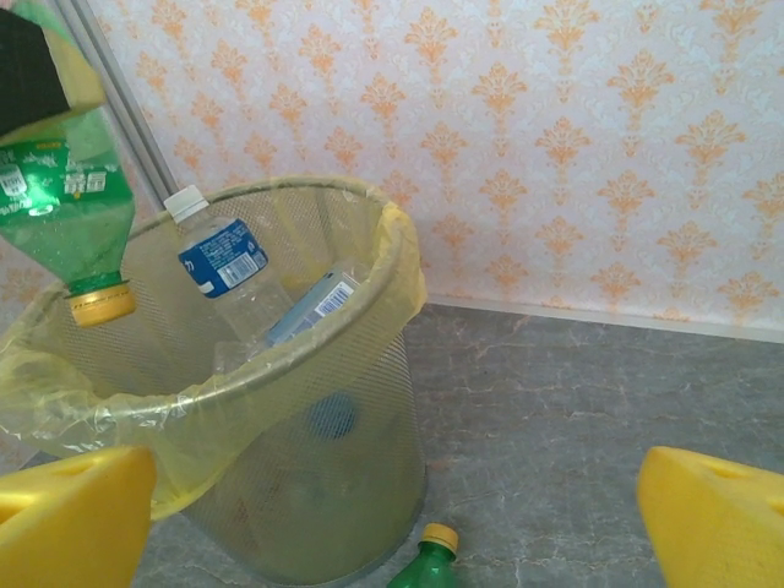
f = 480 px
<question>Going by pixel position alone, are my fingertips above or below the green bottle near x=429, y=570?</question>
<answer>above</answer>
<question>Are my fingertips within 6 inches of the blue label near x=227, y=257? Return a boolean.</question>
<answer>false</answer>
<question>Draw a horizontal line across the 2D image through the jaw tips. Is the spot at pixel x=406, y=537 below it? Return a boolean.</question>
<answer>true</answer>
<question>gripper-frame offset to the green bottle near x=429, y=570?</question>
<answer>1.0 inches right, 11.2 inches down, 6.6 inches forward</answer>
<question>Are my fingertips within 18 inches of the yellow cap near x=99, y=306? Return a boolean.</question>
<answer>true</answer>
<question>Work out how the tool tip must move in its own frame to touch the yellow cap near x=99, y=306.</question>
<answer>6.2 inches left, 1.8 inches down, 6.1 inches forward</answer>
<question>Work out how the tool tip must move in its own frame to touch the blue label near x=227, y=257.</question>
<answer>5.5 inches left, 3.0 inches down, 11.7 inches forward</answer>
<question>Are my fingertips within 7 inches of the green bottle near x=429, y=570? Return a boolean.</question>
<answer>false</answer>
